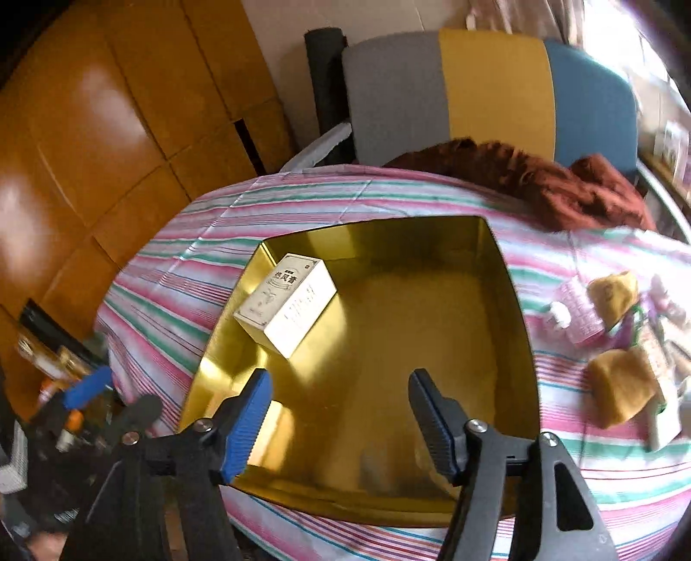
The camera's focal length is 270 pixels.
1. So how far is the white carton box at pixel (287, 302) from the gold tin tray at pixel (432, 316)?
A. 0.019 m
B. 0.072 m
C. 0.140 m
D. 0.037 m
C
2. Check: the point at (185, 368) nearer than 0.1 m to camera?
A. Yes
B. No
B
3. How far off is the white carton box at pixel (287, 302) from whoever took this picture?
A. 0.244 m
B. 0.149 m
A
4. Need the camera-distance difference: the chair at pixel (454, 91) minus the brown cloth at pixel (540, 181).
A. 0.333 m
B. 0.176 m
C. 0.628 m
A
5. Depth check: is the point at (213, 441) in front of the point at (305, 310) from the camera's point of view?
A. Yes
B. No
A
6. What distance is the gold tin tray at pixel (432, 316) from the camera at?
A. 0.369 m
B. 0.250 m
B
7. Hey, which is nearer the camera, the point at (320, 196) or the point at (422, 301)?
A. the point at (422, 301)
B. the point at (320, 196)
A
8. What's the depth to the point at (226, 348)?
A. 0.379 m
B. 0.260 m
B
